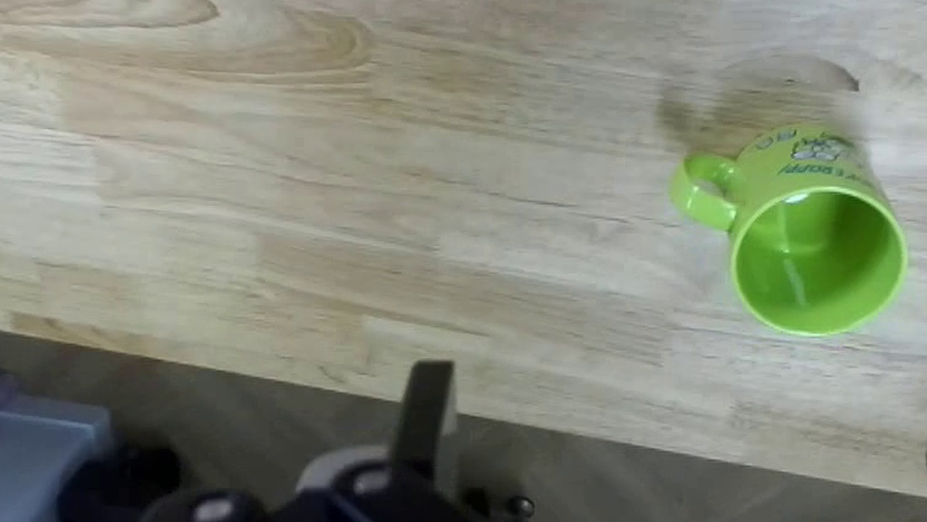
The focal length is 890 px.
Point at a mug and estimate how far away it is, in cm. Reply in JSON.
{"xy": [833, 224], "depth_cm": 52.0}
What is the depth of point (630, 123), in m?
0.522
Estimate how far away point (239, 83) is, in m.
0.548
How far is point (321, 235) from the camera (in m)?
0.593
